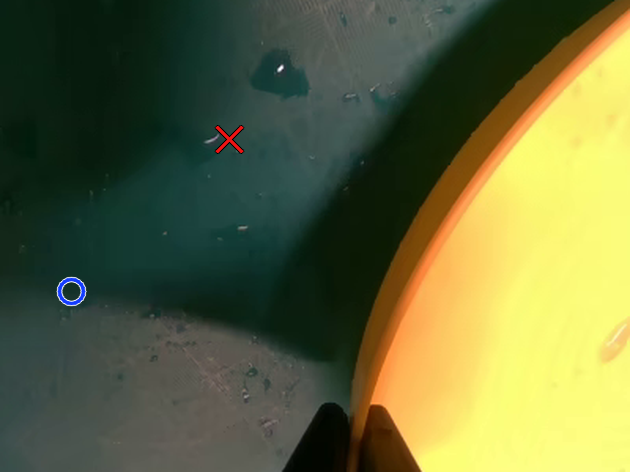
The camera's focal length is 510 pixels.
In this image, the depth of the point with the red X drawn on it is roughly 84 millimeters.
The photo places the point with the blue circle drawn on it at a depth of 89 millimeters.
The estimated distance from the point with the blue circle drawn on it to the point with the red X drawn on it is 37 millimeters.
